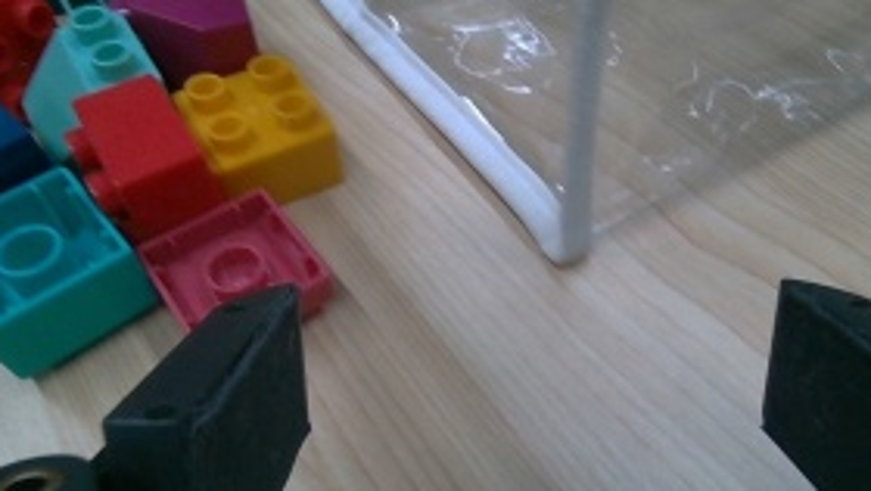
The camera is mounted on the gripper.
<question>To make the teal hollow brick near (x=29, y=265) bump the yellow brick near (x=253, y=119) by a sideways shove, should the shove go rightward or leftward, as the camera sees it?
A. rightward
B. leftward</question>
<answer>A.</answer>
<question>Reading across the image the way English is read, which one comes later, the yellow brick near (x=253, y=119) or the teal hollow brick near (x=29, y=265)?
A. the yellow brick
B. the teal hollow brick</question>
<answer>A.</answer>
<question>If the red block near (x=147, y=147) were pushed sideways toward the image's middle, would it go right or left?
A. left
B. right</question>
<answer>B.</answer>
